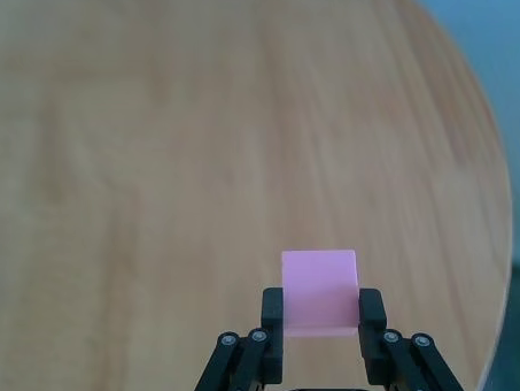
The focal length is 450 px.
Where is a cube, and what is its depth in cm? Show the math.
Pixel: (320, 291)
Opposite edges: (319, 250), (322, 336)
Apparent size = √((322 - 319)² + (336 - 250)²) = 86 px
Actual size ≈ 3.3 cm
Distance = focal length · actual size / apparent size = 450 · 3.3 / 86 = 17.3 cm
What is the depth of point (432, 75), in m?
0.323
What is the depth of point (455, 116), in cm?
30.2
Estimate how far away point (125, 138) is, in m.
0.301
